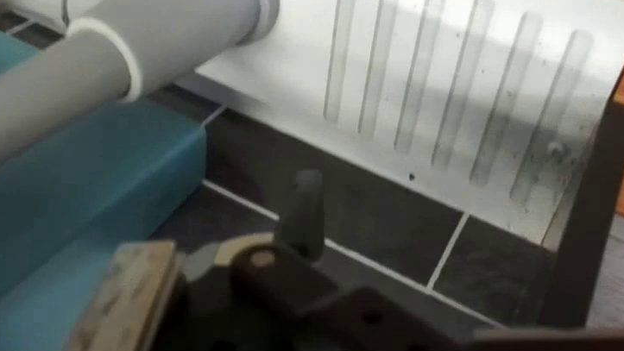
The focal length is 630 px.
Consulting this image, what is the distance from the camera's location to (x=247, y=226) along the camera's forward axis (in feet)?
0.96

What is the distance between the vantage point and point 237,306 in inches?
4.51

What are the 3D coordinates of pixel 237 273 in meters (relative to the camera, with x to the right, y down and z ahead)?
(-0.012, 0.017, 0.114)

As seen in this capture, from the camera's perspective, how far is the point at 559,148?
0.804 ft

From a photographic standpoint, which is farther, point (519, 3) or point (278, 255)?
point (519, 3)

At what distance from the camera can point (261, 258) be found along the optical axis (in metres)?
0.12

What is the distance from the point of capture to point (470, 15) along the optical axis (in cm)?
23.2

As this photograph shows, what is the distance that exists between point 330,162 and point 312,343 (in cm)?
22.3

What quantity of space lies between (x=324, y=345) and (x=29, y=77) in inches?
6.31

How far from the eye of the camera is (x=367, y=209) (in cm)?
29.9

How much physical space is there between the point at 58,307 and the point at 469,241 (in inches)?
6.64

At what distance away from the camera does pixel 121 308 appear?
106mm

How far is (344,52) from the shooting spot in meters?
0.27

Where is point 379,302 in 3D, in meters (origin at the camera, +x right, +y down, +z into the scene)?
(0.010, 0.019, 0.095)

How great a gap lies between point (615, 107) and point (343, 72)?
11.7 cm

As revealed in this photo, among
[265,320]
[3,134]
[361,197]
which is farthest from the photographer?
[361,197]

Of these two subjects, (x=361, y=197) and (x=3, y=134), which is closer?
(x=3, y=134)

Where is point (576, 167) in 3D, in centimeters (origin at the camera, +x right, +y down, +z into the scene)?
(10.5, -0.3, 24.3)

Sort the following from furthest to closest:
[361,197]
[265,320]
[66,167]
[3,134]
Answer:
[361,197] → [66,167] → [3,134] → [265,320]

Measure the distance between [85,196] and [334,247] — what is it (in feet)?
0.34

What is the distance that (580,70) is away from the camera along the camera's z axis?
22.2cm

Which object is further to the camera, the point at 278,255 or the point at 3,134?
the point at 3,134

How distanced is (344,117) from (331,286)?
0.641 feet
